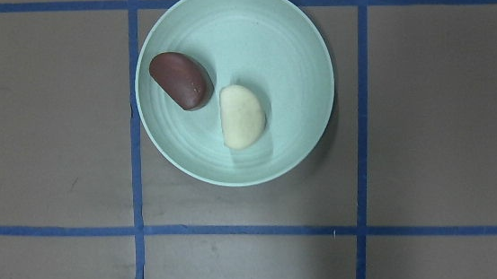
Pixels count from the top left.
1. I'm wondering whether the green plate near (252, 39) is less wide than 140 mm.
no
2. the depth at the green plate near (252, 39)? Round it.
44 cm
